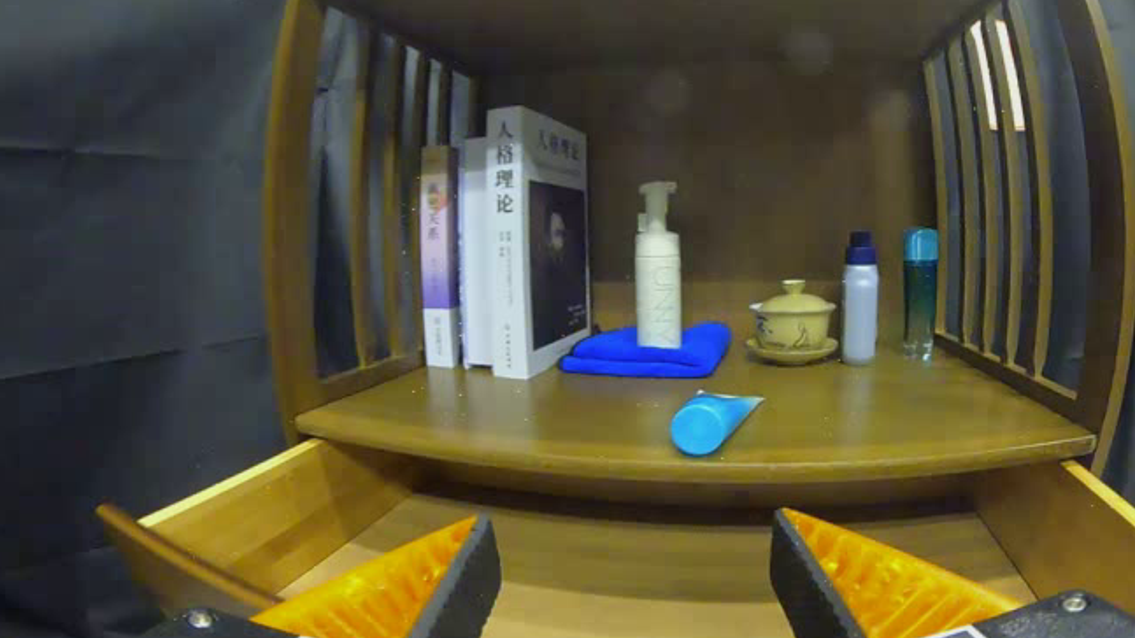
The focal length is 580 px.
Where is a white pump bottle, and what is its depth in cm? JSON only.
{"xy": [658, 242], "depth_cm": 53.7}
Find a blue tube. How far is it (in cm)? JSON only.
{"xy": [714, 412], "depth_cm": 29.9}
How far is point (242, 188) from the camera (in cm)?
83.6
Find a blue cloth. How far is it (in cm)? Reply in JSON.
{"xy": [613, 356], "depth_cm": 50.0}
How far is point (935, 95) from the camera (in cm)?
53.3
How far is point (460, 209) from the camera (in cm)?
50.9
